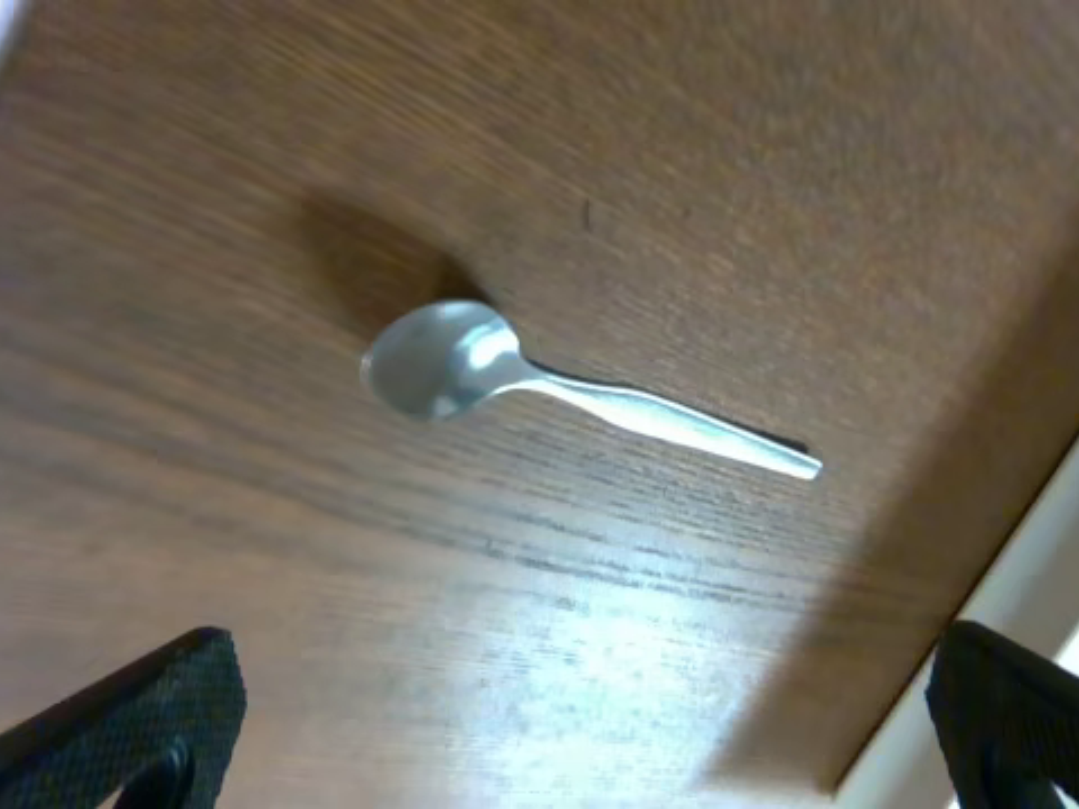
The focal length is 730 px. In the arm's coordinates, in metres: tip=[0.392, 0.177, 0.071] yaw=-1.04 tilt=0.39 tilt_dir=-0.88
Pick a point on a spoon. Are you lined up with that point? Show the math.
Spoon: at (446, 360)
Spot straight below the gripper: (450, 425)
Offset right in the image: about -0.001 m
Offset up in the image: about 0.016 m
Image right, in the arm's axes = (cos(yaw), sin(yaw)) = (cos(-1.04), sin(-1.04)) = (0.506, -0.862)
Image up, in the arm's axes = (-sin(yaw), cos(yaw)) = (0.862, 0.506)
Move = offset right * image right + offset up * image up = -0.001 * (0.506, -0.862) + 0.016 * (0.862, 0.506) = (0.013, 0.009) m
Goal = tip + move = (0.392, 0.177) + (0.013, 0.009) = (0.405, 0.186) m
Length of the move = sqrt(0.013^2 + 0.009^2) = 0.016 m
Lined up (within 0.02 m)? 0.016 < 0.02, so yes
